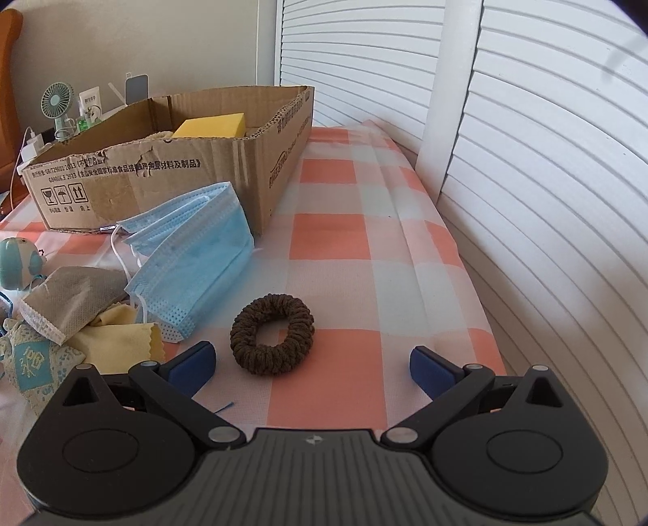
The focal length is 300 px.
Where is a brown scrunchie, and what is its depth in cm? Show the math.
Location: (259, 358)
Edges: (230, 334), (312, 334)
Size in the image = 312 - 230 = 82 px
Actual size ≈ 4.1 cm
Depth = focal length * actual size / size in the image = 300 * 4.1 / 82 = 15.0 cm
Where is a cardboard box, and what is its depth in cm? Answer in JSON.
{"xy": [109, 174], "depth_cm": 17.8}
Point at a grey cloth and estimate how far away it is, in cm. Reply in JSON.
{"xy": [68, 300], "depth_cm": 13.0}
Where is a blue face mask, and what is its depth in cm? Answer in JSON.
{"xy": [197, 238], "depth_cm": 16.4}
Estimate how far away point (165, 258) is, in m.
0.153
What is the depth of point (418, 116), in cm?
36.2
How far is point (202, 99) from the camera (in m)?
0.353
